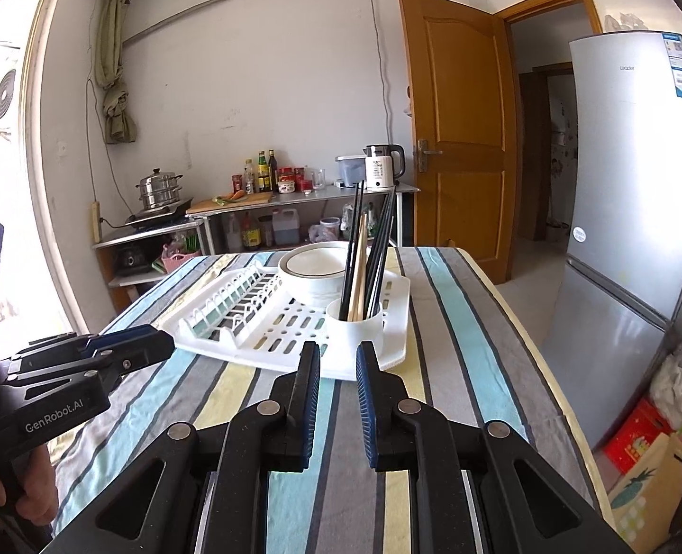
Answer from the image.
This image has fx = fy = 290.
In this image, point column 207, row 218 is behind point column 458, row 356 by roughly 99.3 centimetres.
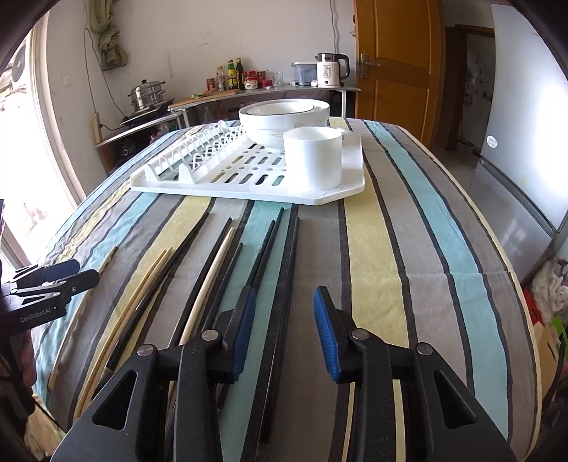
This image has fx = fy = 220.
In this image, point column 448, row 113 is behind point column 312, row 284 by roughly 173.1 centimetres.
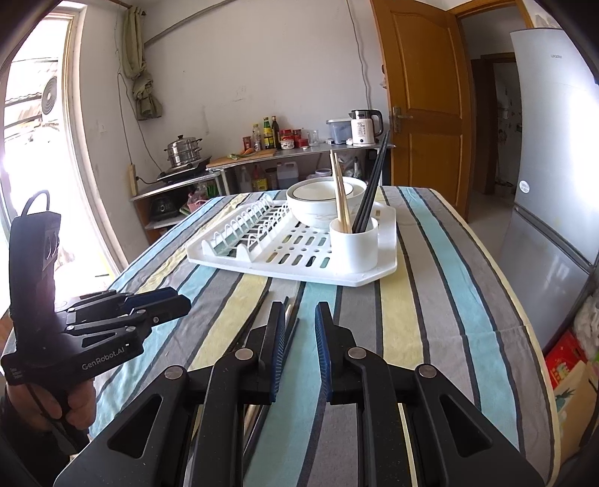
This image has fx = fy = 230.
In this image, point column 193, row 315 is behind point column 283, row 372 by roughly 8.3 centimetres.
